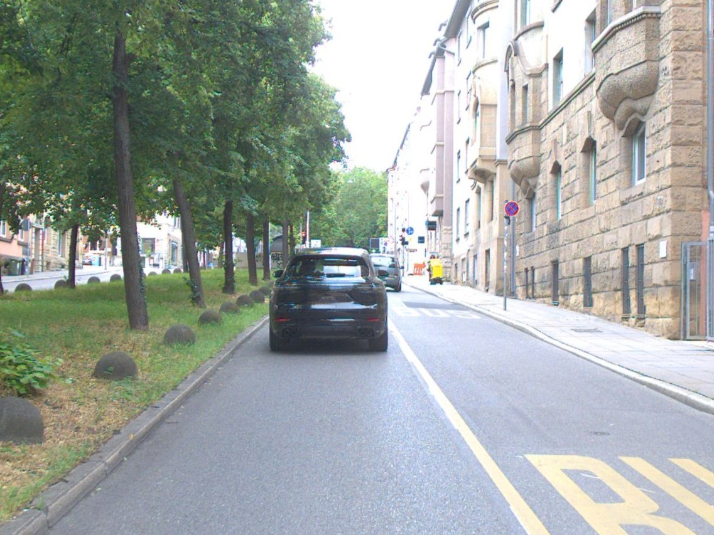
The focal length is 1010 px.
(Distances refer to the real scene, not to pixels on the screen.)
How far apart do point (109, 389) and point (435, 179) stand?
56.0 metres

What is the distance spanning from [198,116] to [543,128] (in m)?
13.7

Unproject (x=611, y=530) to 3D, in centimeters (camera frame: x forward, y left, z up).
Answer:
(609, -154, -151)

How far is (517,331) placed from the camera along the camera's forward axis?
21.9 m

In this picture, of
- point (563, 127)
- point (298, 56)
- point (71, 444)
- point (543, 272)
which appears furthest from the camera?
point (543, 272)

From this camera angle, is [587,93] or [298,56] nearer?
[298,56]

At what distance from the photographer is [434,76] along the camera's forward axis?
66152 mm

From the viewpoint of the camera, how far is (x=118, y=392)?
1022cm

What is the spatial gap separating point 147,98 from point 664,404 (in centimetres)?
1049

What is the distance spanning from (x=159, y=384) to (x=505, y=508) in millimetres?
5888

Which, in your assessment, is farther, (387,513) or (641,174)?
(641,174)

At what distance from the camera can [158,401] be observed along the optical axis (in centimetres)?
998

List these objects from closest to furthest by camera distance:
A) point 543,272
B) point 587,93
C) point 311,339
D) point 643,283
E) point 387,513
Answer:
point 387,513, point 311,339, point 643,283, point 587,93, point 543,272

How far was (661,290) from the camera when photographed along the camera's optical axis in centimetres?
2059

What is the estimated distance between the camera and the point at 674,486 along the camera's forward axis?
287 inches

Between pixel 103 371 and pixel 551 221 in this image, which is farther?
pixel 551 221

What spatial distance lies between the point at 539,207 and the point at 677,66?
43.4ft

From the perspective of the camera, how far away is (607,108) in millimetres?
23400

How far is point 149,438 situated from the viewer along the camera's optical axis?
855 centimetres

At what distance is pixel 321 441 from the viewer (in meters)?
8.92

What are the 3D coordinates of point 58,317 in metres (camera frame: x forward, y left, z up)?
(18.58, 5.45, -0.88)

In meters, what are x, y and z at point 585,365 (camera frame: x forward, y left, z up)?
(15.31, -3.47, -1.43)

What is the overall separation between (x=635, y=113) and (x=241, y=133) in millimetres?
10021
